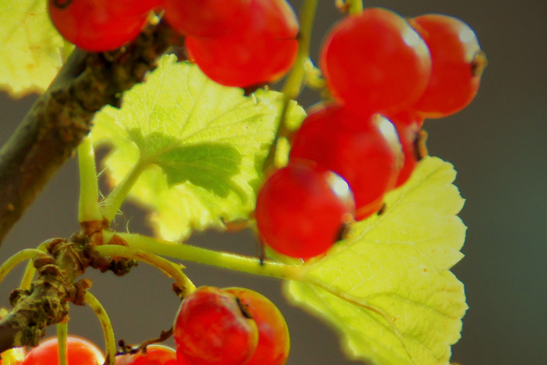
[request] Which object, the ripe red berry at 352,151 or the green leaf at 401,293, has more distance to the camera?
[reply] The green leaf.
[request] how far the green stem at 211,258 from the ripe red berry at 352,151
A rough figure will do.
[reply] 3 cm.
[request] Along the viewing direction, how far away is the green stem at 211,258? A rough figure will do.
[reply] 11 cm.
[request] Estimate how far from the lens the red currant berry at 251,43 is. A rough figure will do.
[reply] 9 cm.
[request] Compute the real length of the green stem at 211,258. A rough figure will do.
[reply] 2 cm.
